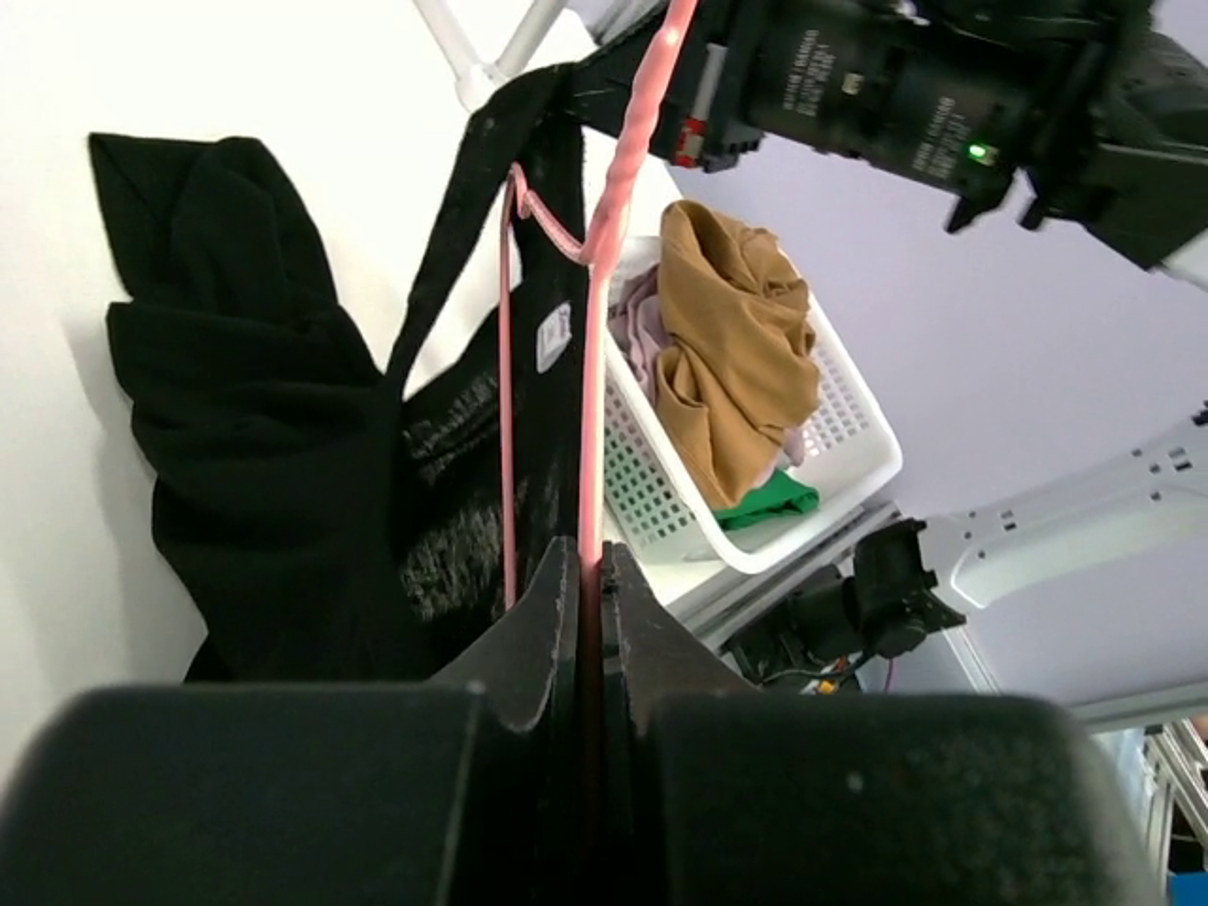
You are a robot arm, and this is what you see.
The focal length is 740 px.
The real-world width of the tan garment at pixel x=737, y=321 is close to 4.8 inches.
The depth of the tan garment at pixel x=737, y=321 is 20.7 inches.
